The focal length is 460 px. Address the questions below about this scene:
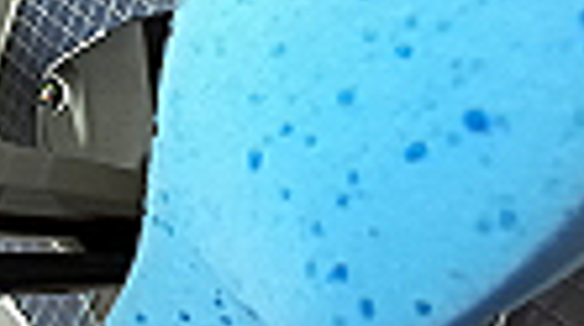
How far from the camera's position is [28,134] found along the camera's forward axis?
1110 millimetres

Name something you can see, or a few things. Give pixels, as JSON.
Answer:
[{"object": "sponge", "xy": [381, 139]}]

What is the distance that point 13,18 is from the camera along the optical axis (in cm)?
112.5

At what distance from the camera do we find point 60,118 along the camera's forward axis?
62.0cm

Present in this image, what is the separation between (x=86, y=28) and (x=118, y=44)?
1.710 ft

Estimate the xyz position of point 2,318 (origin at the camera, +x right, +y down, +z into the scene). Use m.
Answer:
(-0.767, 0.413, 1.153)

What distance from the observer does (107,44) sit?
579 mm

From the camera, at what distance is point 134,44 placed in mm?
569

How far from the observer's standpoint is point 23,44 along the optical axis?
1111 mm

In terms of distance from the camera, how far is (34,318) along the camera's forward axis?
114.4 centimetres

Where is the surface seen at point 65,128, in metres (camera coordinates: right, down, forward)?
(-0.318, -0.048, 0.615)

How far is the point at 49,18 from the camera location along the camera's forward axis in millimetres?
1063
